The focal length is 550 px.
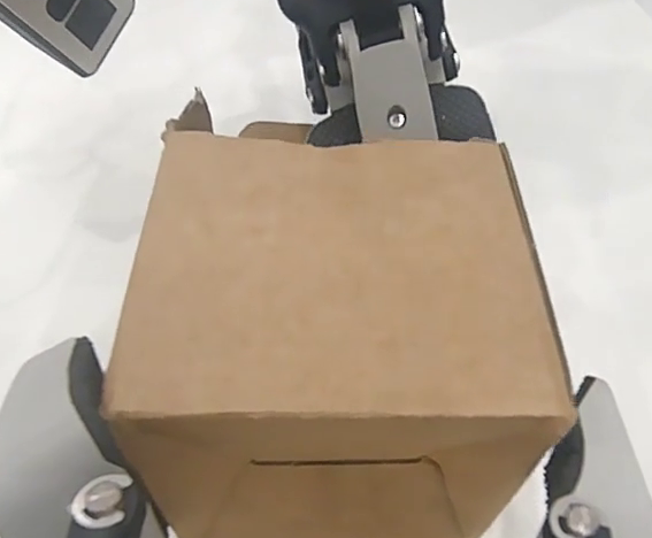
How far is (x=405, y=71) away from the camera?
15.3 centimetres

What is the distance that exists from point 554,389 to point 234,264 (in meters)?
0.065

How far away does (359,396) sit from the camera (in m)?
0.091

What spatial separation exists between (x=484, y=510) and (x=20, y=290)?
191mm

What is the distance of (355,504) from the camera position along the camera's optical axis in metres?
0.115

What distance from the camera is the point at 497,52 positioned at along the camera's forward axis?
0.353 m

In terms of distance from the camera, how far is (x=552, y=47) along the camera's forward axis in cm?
35.8

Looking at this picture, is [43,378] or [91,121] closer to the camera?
[43,378]

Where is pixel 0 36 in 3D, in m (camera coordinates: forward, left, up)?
(0.361, 0.196, 0.139)

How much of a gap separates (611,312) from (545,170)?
89mm

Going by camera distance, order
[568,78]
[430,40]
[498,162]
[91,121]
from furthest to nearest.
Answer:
[568,78] > [91,121] > [430,40] > [498,162]

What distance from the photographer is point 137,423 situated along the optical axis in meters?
0.090

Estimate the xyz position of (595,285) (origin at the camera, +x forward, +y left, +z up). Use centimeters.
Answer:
(21.9, -10.9, -0.6)

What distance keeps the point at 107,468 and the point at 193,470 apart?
2.2 cm

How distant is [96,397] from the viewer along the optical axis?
0.324 feet

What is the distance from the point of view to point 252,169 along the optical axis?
13.2 cm

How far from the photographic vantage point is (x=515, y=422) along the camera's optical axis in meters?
0.090

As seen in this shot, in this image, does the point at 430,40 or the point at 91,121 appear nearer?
the point at 430,40

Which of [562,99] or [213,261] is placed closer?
[213,261]

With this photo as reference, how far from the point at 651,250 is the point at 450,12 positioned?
0.230 m

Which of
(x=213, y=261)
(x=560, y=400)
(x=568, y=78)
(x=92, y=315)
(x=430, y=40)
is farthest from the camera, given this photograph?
(x=568, y=78)

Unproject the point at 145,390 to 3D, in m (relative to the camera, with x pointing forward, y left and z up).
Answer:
(0.092, 0.030, -0.020)

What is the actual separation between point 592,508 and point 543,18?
14.86 inches
